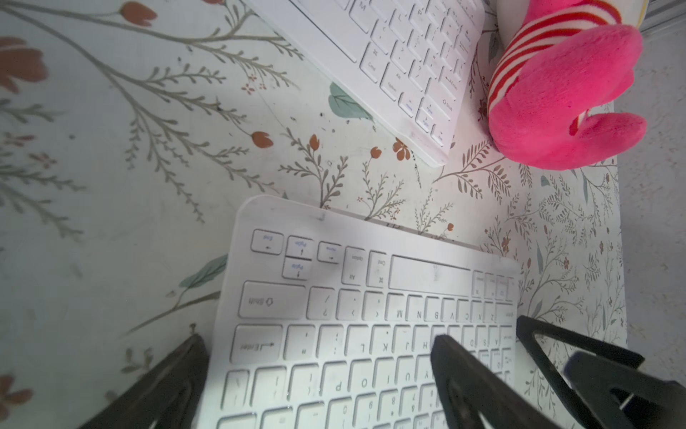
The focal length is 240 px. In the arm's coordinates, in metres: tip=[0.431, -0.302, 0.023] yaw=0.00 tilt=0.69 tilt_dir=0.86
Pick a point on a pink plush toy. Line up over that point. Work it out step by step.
Pink plush toy: at (572, 52)
Where the gripper would land: (312, 333)
Gap right in the picture ≈ 0.148 m
Gap up in the picture ≈ 0.140 m
Picture right, in the arm's axes = (cos(yaw), sin(yaw)) = (cos(0.00), sin(0.00)) = (1.000, 0.000)
Picture up, in the arm's axes = (-sin(yaw), cos(yaw)) = (0.000, 1.000)
Move = gap right × picture right + gap up × picture up = 0.148 × (1.000, 0.000) + 0.140 × (0.000, 1.000) = (0.148, 0.140) m
New position = tip + move = (0.431, -0.302) + (0.148, 0.140) = (0.579, -0.162) m
Length of the move = √(0.148² + 0.140²) = 0.204 m
Lined up before the move (within 0.02 m)? 0.204 ≥ 0.02, so no
